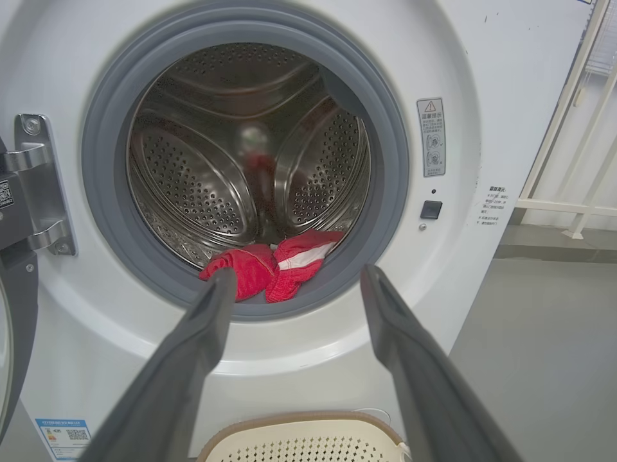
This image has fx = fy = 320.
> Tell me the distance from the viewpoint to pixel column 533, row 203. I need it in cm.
155.0
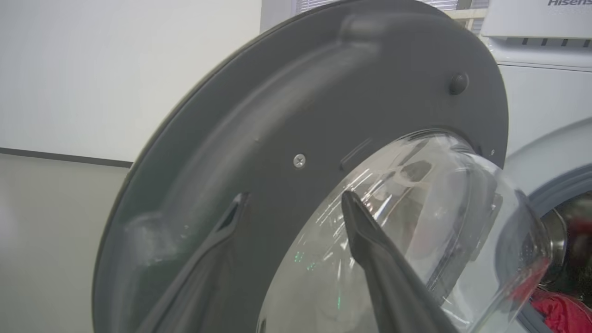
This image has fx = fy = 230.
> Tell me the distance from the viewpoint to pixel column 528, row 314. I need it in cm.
35.8
